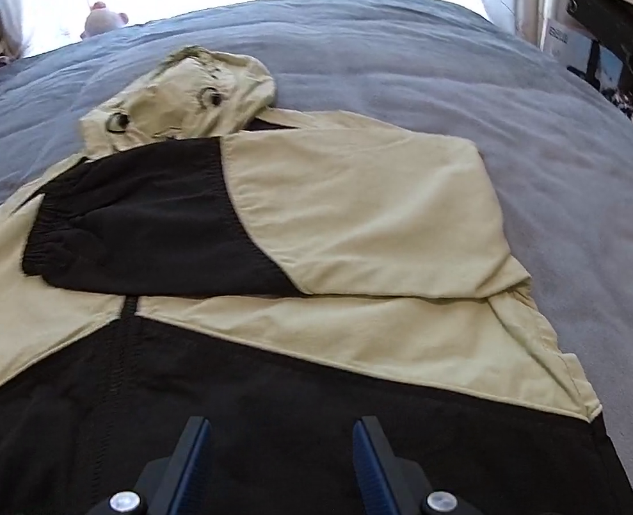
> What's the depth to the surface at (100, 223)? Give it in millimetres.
Seen from the camera, the surface at (100, 223) lies at a depth of 300 mm.
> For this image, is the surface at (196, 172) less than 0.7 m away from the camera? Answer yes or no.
Yes.
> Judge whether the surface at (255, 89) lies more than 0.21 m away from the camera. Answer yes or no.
Yes.
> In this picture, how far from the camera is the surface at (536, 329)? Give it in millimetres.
The distance between the lens and the surface at (536, 329) is 219 mm.
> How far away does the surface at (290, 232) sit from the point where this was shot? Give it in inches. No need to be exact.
The surface at (290, 232) has a depth from the camera of 11 in.
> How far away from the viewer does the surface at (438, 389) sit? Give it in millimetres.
From where the picture was taken, the surface at (438, 389) is about 189 mm away.
